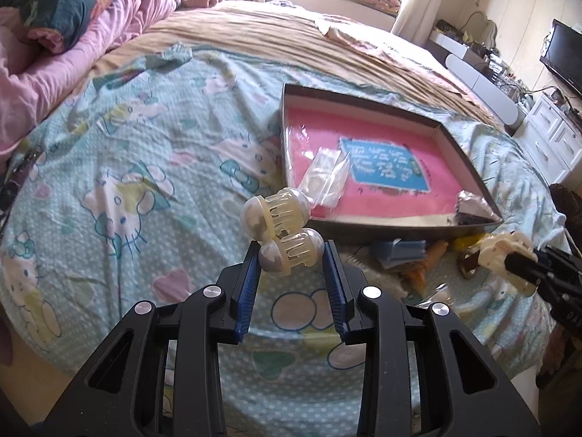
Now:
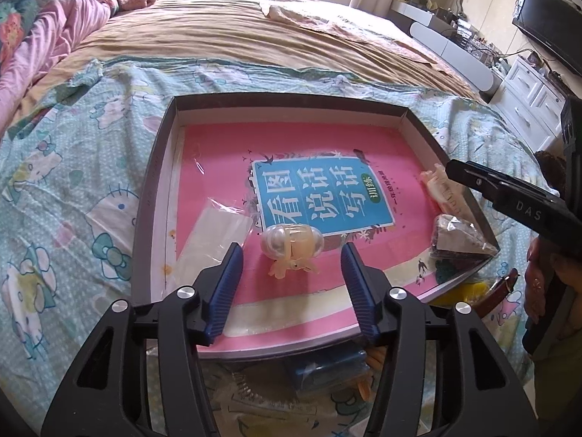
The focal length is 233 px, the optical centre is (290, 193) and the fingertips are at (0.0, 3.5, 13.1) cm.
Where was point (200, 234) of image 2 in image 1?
[317, 167]
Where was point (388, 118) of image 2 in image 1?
[426, 128]
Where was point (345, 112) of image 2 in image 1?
[398, 119]
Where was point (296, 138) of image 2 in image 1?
[365, 129]
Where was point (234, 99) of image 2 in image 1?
[326, 95]
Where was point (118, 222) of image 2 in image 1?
[243, 155]
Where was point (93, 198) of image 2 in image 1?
[215, 137]
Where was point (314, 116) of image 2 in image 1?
[376, 118]
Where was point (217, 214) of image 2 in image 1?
[327, 158]
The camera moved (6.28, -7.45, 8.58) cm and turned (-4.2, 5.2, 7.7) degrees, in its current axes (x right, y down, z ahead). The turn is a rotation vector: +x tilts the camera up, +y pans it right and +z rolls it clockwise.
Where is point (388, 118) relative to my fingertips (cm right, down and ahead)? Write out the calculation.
Match in image 1: (426, 128)
Lens distortion: too large to triangulate
Depth ≈ 29.1 cm
Right of the camera ≈ 13.6 cm
Down from the camera ≈ -10.4 cm
Offset = (right, down, depth) − fingertips = (13.6, -10.4, 29.1) − (0.0, 3.5, 13.1) = (13.6, -13.9, 16.0) cm
Between the fingers? no
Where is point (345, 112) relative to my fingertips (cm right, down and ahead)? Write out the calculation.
Match in image 1: (398, 119)
Lens distortion: too large to triangulate
Depth ≈ 27.3 cm
Right of the camera ≈ 6.9 cm
Down from the camera ≈ -10.0 cm
Offset = (right, down, depth) − fingertips = (6.9, -10.0, 27.3) − (0.0, 3.5, 13.1) = (6.9, -13.5, 14.2) cm
Between the fingers? no
